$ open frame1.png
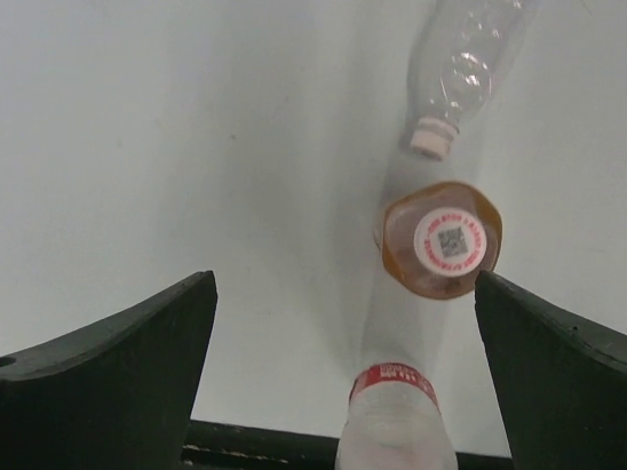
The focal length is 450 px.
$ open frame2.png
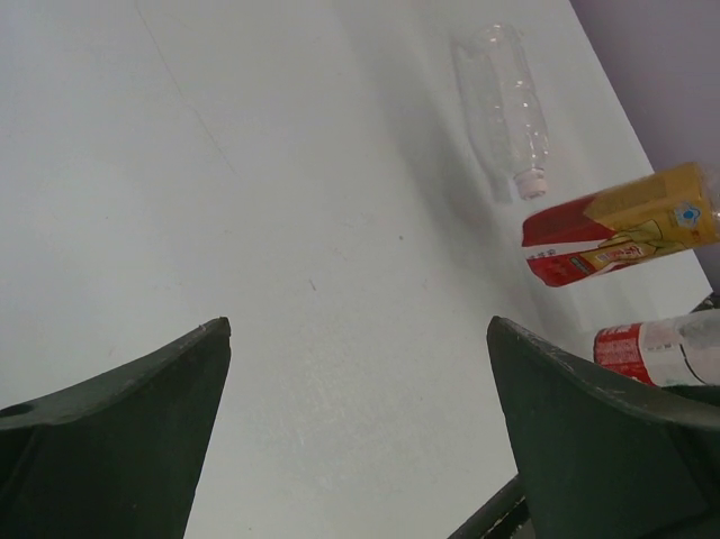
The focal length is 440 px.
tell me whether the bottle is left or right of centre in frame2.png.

Right.

